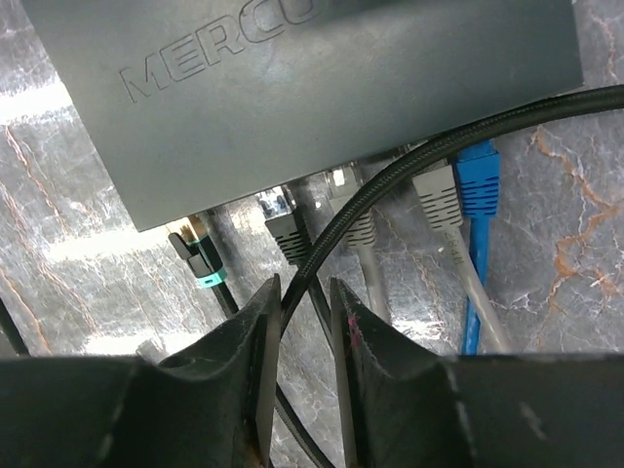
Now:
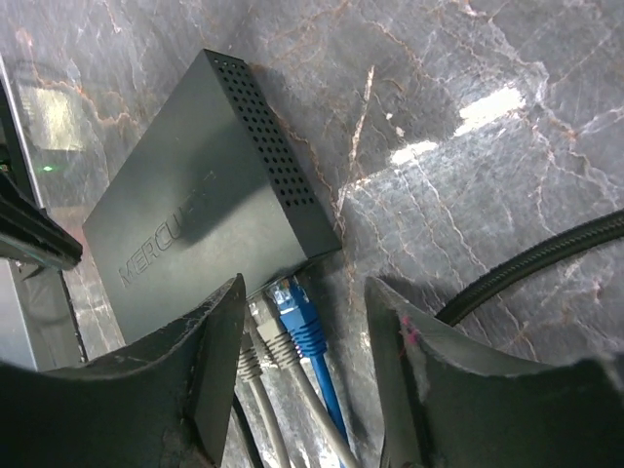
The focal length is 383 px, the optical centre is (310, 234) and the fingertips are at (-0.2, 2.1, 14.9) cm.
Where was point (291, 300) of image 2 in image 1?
[485, 143]
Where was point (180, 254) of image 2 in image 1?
[302, 54]
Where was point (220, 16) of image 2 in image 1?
out of view
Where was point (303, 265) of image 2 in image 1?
[530, 105]
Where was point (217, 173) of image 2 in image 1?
out of view
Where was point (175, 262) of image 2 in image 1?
[285, 66]
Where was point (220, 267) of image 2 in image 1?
[406, 81]
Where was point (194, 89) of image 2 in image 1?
out of view
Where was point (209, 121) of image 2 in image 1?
out of view
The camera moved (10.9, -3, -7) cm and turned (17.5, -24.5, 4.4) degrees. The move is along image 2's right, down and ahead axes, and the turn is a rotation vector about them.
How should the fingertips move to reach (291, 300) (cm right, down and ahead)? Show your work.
Match in image 1: (485, 143)
Lens distortion: small
Corrected for the turn = (485, 143) rotated by (-17.5, 24.5, -4.4) degrees = (731, 227)
Shift in x = 731 − 291 = 440 px
Pixels from centre = 731 − 310 = 421 px
Depth = (focal length × move right − pixels from centre × move ahead) / shift = (383 × 10.9 − 421 × (-7)) / 440 = (4174.7 − (-2947)) / 440 = 7121.7 / 440 = 16.2 cm
Right of the camera = (x − centre x) × depth / focal length = (291 − 310) × 16.2 / 383 = -0.8 cm
Down from the camera = (y − centre y) × depth / focal length = (300 − 234) × 16.2 / 383 = 2.8 cm
From the fingertips = (right, down, depth) − fingertips = (-0.8, 2.8, 16.2) − (-0.2, 2.1, 14.9) = (-0.6, 0.7, 1.3) cm
Between the fingers? maybe
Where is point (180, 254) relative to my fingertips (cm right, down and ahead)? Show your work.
Match in image 1: (302, 54)
Lens distortion: small
Corrected for the turn = (302, 54) rotated by (-17.5, 24.5, -4.4) degrees = (459, 170)
Shift in x = 459 − 180 = 279 px
Pixels from centre = 459 − 310 = 149 px
Depth = (focal length × move right − pixels from centre × move ahead) / shift = (383 × 10.9 − 149 × (-7)) / 279 = (4174.7 − (-1043)) / 279 = 5217.7 / 279 = 18.7 cm
Right of the camera = (x − centre x) × depth / focal length = (180 − 310) × 18.7 / 383 = -6.3 cm
Down from the camera = (y − centre y) × depth / focal length = (254 − 234) × 18.7 / 383 = 1.0 cm
From the fingertips = (right, down, depth) − fingertips = (-6.3, 1.0, 18.7) − (-0.2, 2.1, 14.9) = (-6.1, -1.1, 3.8) cm
Between the fingers? no
